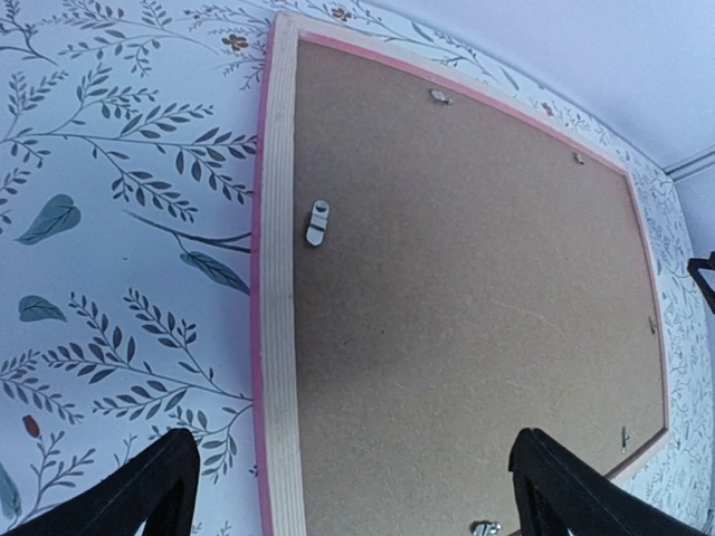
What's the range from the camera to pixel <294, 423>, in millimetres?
The camera is 140 millimetres from pixel <294, 423>.
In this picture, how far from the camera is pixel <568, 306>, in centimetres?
About 24.9 centimetres from the camera.
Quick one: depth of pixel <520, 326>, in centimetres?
21.8 centimetres.
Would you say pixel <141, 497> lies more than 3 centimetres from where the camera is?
Yes
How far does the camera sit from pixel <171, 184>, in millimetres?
158 millimetres from the camera.
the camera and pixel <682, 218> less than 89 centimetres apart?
Yes
